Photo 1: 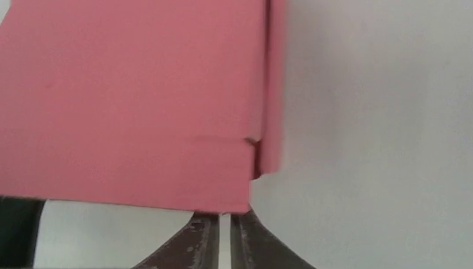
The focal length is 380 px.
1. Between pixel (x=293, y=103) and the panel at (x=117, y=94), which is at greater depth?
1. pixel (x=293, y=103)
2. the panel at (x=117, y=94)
1
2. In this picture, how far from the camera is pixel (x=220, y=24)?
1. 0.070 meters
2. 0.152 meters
2
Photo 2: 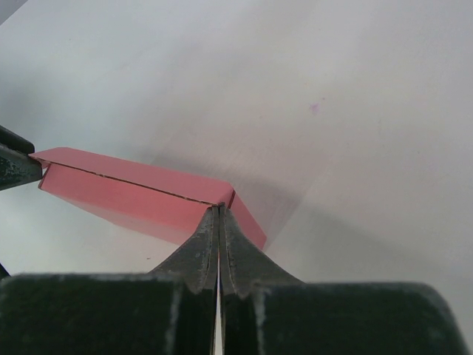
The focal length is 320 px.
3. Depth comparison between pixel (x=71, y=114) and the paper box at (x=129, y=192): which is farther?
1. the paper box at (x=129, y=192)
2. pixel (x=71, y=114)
2
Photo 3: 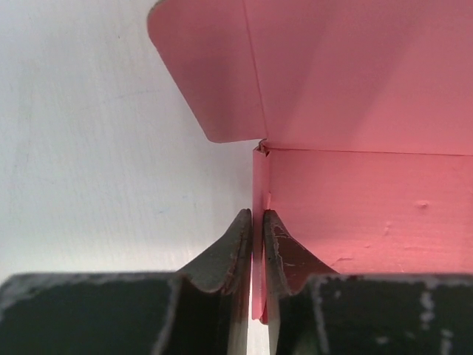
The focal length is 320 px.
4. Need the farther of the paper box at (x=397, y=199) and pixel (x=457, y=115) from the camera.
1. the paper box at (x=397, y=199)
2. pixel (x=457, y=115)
1
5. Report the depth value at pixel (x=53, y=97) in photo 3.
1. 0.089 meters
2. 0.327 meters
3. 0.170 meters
3
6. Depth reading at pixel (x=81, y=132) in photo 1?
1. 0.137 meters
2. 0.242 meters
1
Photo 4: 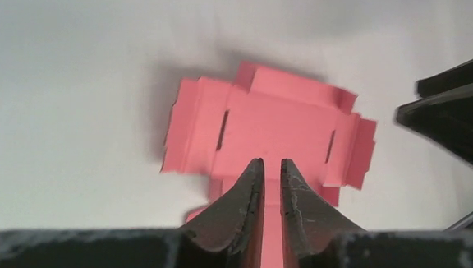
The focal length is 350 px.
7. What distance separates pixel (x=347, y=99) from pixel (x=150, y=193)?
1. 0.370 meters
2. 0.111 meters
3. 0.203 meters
3
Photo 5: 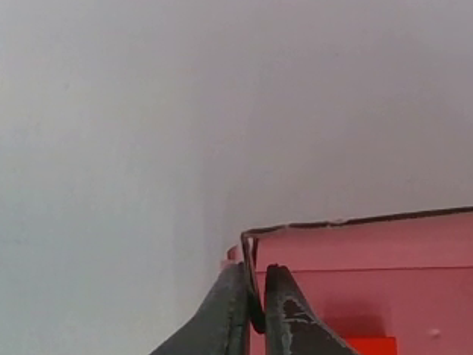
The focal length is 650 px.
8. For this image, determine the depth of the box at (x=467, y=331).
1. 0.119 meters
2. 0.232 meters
2
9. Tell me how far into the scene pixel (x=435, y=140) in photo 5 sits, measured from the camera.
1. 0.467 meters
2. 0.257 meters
2
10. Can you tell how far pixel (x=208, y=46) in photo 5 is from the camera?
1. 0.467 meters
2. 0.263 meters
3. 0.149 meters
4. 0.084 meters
2
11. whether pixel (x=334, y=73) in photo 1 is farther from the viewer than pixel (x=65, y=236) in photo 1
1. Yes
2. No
2
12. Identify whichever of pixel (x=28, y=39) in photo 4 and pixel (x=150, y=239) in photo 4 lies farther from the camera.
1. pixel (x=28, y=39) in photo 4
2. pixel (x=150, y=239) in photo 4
1
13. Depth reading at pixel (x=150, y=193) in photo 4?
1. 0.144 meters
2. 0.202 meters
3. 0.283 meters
3
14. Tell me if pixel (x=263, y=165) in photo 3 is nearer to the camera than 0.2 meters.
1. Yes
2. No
1
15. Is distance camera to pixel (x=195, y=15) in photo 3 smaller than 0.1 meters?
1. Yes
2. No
1
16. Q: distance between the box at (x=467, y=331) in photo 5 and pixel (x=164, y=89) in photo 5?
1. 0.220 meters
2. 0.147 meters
2
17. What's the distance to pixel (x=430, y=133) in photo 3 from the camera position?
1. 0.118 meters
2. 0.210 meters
1
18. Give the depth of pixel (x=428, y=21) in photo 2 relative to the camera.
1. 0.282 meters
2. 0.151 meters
1
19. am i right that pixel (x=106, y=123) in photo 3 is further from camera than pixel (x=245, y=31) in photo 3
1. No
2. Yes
2
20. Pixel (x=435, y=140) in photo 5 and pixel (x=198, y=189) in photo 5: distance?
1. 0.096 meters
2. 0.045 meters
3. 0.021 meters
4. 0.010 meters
1
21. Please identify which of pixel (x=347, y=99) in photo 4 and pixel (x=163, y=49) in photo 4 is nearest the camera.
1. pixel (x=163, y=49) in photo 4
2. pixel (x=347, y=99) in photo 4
1
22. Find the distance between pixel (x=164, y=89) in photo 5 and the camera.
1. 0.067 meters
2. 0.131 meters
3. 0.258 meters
3
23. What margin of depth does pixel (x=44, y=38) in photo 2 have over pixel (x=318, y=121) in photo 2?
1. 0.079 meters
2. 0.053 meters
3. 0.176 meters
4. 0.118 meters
3
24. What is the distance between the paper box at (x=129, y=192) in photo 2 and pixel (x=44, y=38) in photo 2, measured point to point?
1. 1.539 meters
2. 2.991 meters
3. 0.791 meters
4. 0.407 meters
4
